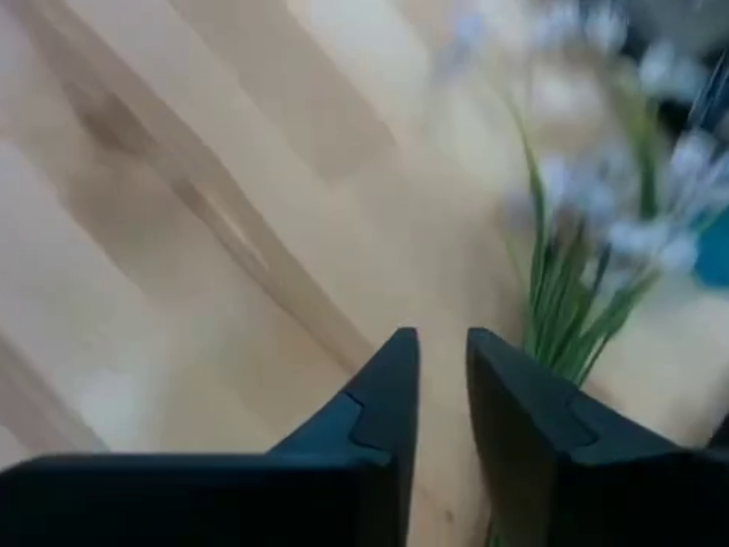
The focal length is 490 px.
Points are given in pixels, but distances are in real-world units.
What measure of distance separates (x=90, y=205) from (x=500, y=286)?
18.2cm

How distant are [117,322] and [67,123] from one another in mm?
84

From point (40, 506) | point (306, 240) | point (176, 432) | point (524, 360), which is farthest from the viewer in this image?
point (306, 240)

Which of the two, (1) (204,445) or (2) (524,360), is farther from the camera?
(1) (204,445)

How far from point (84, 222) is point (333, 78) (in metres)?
0.12

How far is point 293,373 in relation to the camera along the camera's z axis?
0.21 m

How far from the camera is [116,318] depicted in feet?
0.66

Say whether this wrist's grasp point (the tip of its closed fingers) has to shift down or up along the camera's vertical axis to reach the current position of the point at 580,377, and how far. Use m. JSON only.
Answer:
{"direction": "down", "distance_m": 0.032}

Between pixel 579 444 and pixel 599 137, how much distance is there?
0.25 meters

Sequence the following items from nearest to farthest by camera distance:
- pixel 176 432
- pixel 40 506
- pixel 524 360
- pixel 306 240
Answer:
pixel 40 506, pixel 524 360, pixel 176 432, pixel 306 240

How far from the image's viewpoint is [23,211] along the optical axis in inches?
7.89

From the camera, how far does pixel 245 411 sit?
205 millimetres

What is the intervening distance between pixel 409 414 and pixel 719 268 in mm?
249

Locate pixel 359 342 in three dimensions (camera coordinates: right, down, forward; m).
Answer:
(-0.002, 0.030, 0.219)

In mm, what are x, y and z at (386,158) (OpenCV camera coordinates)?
(11, -55, 236)

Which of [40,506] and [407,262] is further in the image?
[407,262]

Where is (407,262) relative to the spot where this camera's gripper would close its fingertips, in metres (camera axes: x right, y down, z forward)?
(0.001, -0.023, 0.122)

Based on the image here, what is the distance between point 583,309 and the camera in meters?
0.22

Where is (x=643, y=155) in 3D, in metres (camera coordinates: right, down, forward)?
(0.156, -0.066, 0.261)

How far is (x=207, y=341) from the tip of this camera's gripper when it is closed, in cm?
12.9

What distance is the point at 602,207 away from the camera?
24.2cm

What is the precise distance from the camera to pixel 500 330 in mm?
233

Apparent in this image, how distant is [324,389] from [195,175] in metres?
0.11

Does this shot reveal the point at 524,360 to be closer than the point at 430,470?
Yes

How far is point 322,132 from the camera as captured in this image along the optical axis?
231 millimetres

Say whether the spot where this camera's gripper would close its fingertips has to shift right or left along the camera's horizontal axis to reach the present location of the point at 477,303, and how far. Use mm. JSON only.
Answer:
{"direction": "right", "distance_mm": 35}

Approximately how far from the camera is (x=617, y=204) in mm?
247
